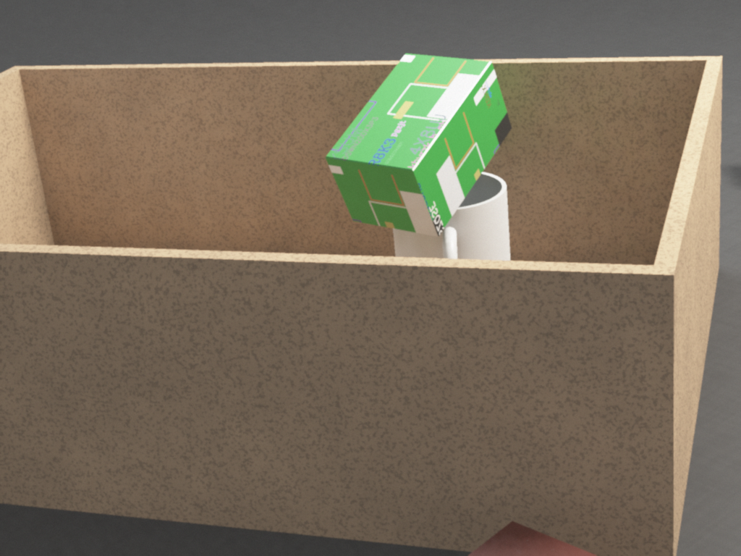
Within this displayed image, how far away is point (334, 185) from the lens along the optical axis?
1084 mm

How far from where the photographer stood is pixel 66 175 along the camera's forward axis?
1.16 meters

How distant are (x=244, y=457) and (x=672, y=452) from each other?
0.776ft

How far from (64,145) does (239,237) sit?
0.579 feet

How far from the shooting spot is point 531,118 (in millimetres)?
1010

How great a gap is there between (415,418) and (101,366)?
0.603 ft

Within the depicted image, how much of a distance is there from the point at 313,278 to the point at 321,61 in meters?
1.13

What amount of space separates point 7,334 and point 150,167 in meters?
0.41

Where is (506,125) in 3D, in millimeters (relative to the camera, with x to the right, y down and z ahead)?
(100, -112, 955)

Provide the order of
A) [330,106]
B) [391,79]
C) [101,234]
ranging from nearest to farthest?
[391,79] < [330,106] < [101,234]

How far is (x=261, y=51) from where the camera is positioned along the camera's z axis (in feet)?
6.05

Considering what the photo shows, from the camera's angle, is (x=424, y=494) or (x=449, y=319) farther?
(x=424, y=494)

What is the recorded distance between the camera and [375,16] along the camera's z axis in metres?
1.99

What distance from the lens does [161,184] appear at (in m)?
1.13

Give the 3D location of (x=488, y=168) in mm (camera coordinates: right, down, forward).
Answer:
(94, -87, 1037)

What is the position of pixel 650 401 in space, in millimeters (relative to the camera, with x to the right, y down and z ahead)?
(139, 61, 642)

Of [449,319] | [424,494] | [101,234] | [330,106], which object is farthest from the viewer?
[101,234]

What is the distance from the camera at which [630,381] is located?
0.64 meters

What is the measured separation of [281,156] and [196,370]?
1.319ft

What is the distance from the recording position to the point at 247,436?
72.5cm

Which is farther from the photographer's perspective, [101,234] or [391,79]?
[101,234]

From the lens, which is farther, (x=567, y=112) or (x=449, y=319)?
(x=567, y=112)

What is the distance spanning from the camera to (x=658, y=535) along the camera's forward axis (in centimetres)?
67.2
